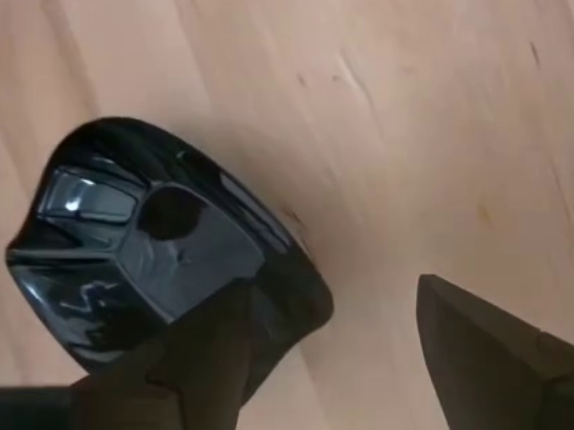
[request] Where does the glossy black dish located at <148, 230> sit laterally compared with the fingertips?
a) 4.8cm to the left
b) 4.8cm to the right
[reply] a
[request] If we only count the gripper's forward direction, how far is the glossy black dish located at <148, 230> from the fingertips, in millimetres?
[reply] 9mm
